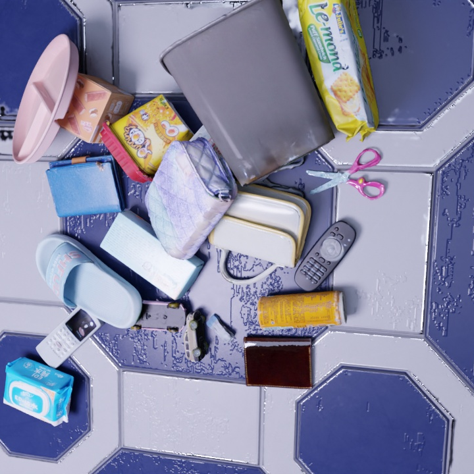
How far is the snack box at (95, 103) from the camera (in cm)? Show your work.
Opposite edges: (108, 82), (81, 139)
Actual size ~ 10.8 cm
Apparent size = sqrt((108 - 81)**2 + (139 - 82)**2) = 63 px
Focal length ~ 600 px
Depth = focal length * actual size / apparent size = 600 * 10.8 / 63 = 102.9 cm
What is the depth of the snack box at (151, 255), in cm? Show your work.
Opposite edges: (110, 225), (193, 283)
Actual size ~ 17.9 cm
Apparent size = sqrt((193 - 110)**2 + (283 - 225)**2) = 101 px
Depth = focal length * actual size / apparent size = 600 * 17.9 / 101 = 106.3 cm
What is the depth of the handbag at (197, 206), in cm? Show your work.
Opposite edges: (220, 156), (159, 242)
Actual size ~ 17.1 cm
Apparent size = sqrt((220 - 159)**2 + (242 - 156)**2) = 105 px
Depth = focal length * actual size / apparent size = 600 * 17.1 / 105 = 97.7 cm
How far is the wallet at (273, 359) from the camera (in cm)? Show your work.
Opposite edges: (244, 362), (311, 362)
Actual size ~ 11.9 cm
Apparent size = 311 - 244 = 67 px
Depth = focal length * actual size / apparent size = 600 * 11.9 / 67 = 106.6 cm
